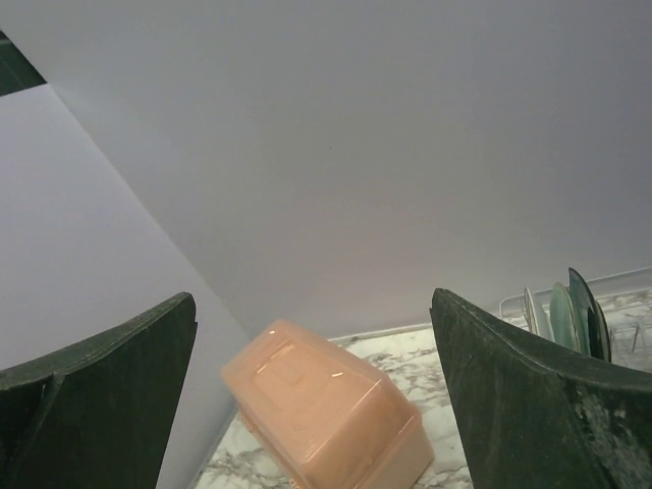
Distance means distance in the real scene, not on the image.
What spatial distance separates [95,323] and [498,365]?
100.7 cm

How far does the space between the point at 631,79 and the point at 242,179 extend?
2.475 feet

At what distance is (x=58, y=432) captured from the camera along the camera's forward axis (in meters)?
0.073

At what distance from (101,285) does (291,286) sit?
0.465 meters

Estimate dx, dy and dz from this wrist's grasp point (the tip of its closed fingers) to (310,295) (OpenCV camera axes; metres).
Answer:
(-0.045, 0.115, 0.944)

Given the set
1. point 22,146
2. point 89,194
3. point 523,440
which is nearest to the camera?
point 523,440

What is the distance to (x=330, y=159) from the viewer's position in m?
0.843

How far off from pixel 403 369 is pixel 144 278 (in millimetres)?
692

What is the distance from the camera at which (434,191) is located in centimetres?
80.9

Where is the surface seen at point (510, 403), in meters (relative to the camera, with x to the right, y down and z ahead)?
(0.039, 0.033, 0.084)

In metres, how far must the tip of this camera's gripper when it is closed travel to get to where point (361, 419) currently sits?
0.503

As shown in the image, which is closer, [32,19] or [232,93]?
[232,93]

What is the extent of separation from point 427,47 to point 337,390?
0.587 metres

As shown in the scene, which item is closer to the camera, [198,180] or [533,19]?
[533,19]

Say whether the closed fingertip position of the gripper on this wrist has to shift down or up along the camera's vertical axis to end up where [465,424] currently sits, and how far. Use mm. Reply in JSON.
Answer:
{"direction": "down", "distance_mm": 31}

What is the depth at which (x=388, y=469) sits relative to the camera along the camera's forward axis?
0.610 metres

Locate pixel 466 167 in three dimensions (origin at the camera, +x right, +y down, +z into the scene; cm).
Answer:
(26.2, -15.1, 76.2)

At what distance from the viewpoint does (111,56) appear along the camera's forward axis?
2.875 feet

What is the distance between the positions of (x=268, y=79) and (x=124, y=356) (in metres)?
0.785

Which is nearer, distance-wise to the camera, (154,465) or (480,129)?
(154,465)

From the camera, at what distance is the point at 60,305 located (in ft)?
2.810

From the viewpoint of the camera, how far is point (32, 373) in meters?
0.076

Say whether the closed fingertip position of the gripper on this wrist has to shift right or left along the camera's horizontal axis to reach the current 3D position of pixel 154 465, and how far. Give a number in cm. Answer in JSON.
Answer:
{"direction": "left", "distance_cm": 4.3}

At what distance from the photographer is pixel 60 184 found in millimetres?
926

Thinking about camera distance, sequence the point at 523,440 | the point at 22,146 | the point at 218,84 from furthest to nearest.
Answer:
the point at 22,146, the point at 218,84, the point at 523,440

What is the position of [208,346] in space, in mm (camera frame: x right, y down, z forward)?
(-345, 287, 1143)

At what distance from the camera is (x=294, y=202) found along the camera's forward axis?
3.063 ft
